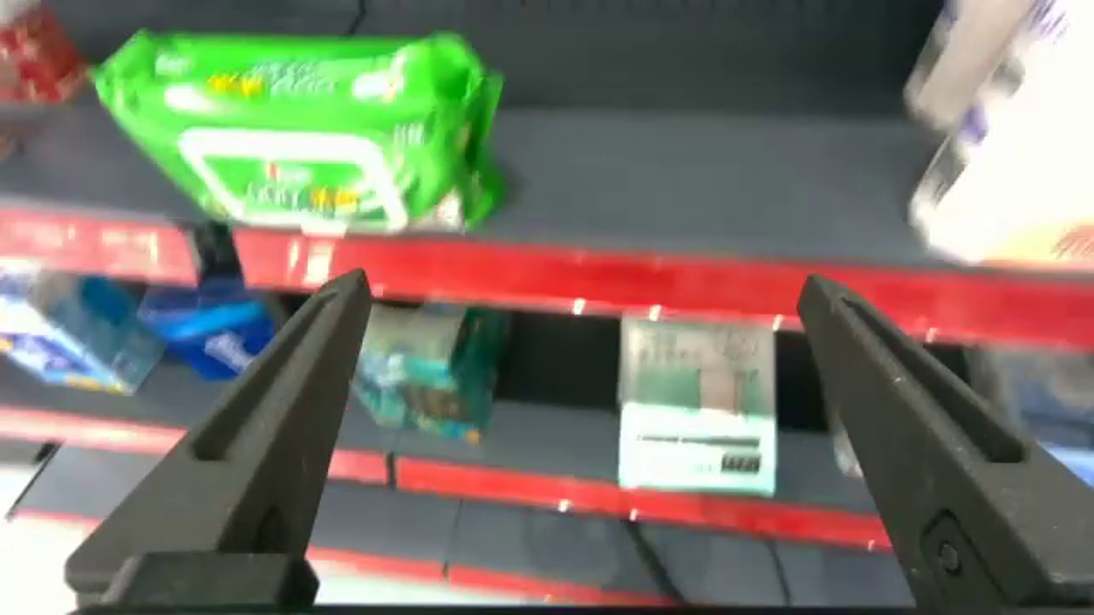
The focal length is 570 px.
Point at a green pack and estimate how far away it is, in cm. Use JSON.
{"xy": [299, 128], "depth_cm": 28.6}
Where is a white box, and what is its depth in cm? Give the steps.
Location: (693, 402)
Opposite edges: (618, 405), (776, 409)
Size in the image = √((776 − 618)² + (409 − 405)²) = 158 px
Physical size ≈ 17.6 cm
Distance from the camera = focal length × physical size / size in the image = 570 × 17.6 / 158 = 63.5 cm
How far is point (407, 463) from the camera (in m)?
0.69
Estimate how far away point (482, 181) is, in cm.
34.3
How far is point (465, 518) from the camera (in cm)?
98.8
